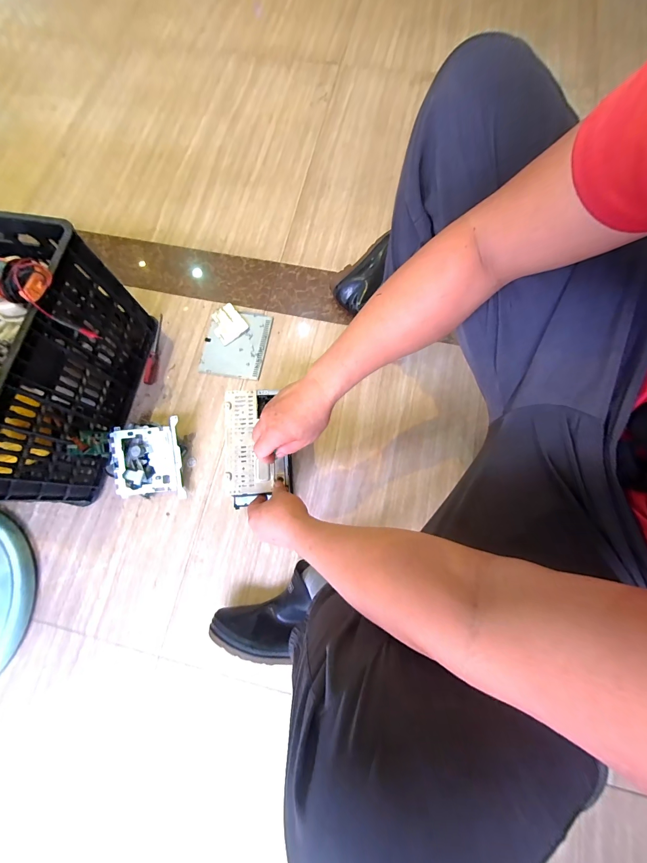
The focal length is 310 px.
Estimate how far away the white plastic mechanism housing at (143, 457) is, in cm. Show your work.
Opposite edges: (175, 415), (175, 494)
Physical span: about 17.2 cm
Span in pixels = 494 - 415 = 79 px
Depth = focal length * physical span / span in pixels = 310 * 17.2 / 79 = 67.5 cm
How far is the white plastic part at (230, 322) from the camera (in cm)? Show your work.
Opposite edges: (216, 310), (238, 338)
Physical span: about 9.0 cm
Span in pixels = sqrt((238 - 216)^2 + (338 - 310)^2) = 36 px
Depth = focal length * physical span / span in pixels = 310 * 9.0 / 36 = 77.5 cm
